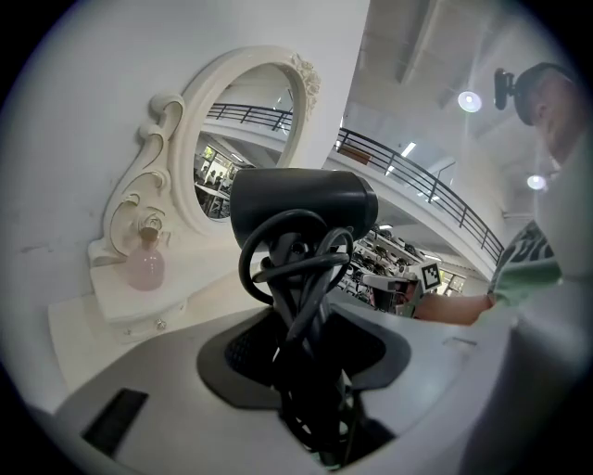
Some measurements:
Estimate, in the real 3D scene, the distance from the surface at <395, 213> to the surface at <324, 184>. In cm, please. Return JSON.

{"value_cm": 379.4}

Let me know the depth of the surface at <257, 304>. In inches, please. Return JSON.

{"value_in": 18.0}

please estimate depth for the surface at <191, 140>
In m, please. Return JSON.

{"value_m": 0.200}

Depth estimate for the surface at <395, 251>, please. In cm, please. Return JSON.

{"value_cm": 293.9}

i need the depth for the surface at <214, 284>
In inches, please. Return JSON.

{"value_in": 16.6}

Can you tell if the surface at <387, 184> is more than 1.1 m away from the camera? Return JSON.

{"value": true}

